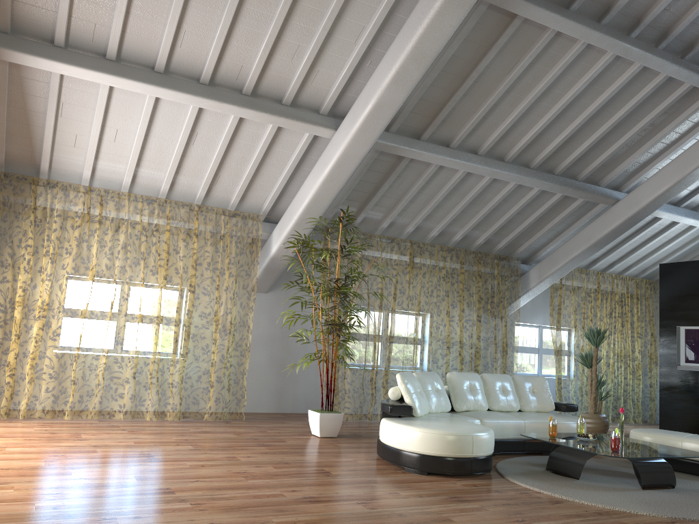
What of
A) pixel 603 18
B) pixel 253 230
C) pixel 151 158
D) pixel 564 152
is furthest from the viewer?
pixel 253 230

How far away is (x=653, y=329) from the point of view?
2252 centimetres

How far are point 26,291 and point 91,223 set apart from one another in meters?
2.05

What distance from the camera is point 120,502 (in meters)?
3.56

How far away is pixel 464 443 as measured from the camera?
4.94m

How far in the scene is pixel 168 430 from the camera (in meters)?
6.30

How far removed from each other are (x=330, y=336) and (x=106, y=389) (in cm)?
492

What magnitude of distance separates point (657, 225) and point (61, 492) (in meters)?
9.18

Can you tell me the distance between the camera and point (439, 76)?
632 centimetres

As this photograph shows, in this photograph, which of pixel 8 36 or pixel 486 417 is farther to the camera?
pixel 486 417

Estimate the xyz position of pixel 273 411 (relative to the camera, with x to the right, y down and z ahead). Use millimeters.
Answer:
(-1062, 2082, 8449)

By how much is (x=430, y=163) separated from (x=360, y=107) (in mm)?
1843

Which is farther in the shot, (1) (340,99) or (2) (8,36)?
(1) (340,99)

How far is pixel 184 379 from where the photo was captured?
1226 cm

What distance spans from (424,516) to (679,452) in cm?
275

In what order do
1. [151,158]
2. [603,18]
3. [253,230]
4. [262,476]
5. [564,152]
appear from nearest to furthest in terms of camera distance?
[262,476] < [603,18] < [151,158] < [564,152] < [253,230]

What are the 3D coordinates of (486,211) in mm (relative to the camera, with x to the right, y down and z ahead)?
(1920, -713, 8491)

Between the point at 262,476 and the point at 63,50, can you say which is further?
the point at 63,50

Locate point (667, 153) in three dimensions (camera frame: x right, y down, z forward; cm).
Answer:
(420, -143, 798)

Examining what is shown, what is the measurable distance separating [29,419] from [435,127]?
17.8ft

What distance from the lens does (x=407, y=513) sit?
3762mm

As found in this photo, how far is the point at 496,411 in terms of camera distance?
6.99 meters

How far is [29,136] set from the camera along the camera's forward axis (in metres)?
6.22
